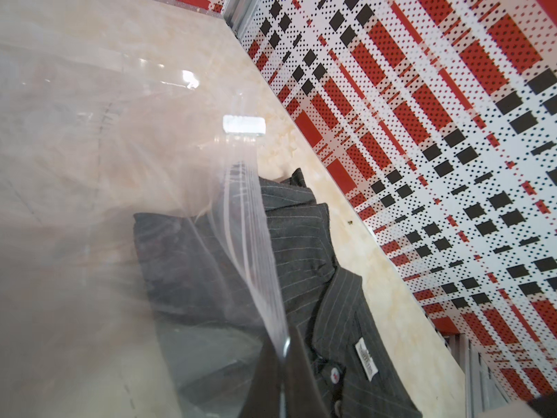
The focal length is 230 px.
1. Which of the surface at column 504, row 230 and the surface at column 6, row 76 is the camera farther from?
the surface at column 504, row 230
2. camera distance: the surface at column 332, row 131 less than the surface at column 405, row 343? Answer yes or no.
no
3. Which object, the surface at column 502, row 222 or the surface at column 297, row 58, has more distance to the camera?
the surface at column 297, row 58
